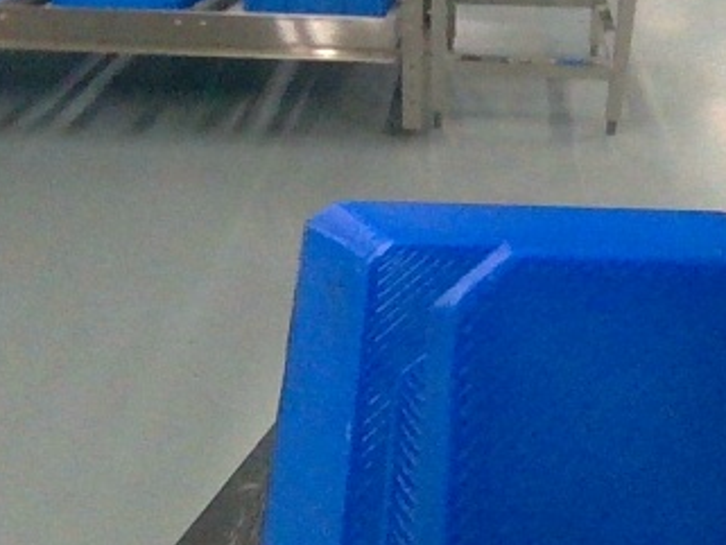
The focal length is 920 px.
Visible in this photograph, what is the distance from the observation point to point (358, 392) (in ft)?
0.212

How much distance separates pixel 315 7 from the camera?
209.9 centimetres

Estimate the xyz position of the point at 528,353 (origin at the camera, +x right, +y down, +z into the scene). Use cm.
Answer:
(1.1, 0.6, 6.3)

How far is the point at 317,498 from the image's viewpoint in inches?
2.55

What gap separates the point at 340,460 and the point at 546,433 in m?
0.014

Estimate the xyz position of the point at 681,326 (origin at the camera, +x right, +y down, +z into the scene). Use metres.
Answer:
(0.023, 0.004, 0.063)

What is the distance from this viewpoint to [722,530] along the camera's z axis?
6.2 cm

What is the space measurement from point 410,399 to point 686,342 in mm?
20

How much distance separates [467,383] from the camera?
63 millimetres

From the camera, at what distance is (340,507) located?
0.064 m

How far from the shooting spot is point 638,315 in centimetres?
6.3

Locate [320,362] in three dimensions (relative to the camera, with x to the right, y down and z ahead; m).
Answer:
(-0.003, 0.006, 0.066)

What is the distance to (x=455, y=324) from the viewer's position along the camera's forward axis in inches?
2.49

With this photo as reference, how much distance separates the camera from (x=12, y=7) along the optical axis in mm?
2169
